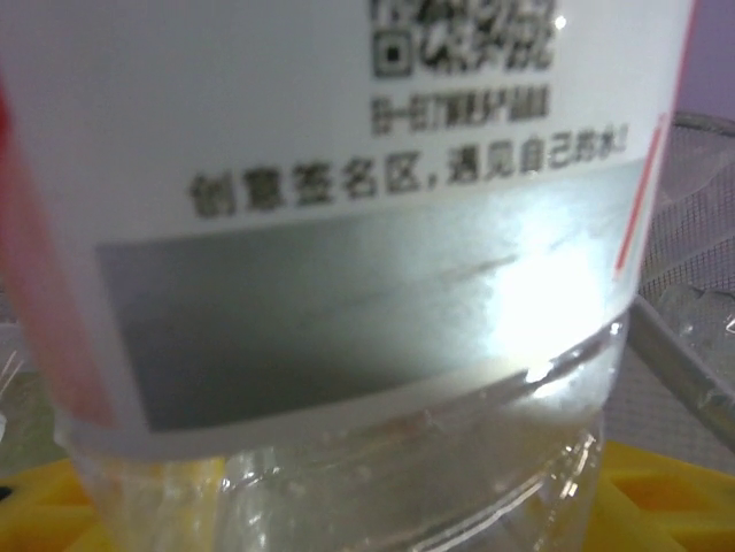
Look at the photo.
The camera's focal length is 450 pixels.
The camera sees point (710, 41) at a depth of 59.0 cm.
